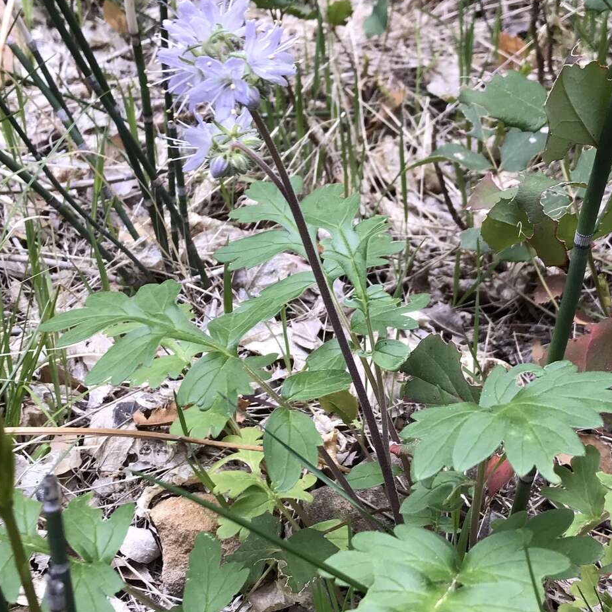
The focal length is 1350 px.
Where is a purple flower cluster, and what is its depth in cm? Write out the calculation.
Location: (222, 55)
Opposite edges: (168, 35), (290, 78)
Size in pixels = √((290 - 168)² + (78 - 35)²) = 129 px
Physical size ≈ 4.8 cm
Distance from the camera = focal length · physical size / size in pixels = 1350 · 4.8 / 129 = 50.2 cm
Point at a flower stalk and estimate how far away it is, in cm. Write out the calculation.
Location: (333, 314)
Opposite edges: (256, 111), (398, 517)
Size in pixels = √((398 - 256)² + (517 - 111)²) = 430 px
Physical size ≈ 15.9 cm
Distance from the camera = focal length · physical size / size in pixels = 1350 · 15.9 / 430 = 49.9 cm
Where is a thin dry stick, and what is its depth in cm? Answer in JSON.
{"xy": [69, 429], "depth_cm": 52.6}
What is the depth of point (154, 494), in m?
0.64
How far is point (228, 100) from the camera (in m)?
0.49
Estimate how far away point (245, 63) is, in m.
0.49
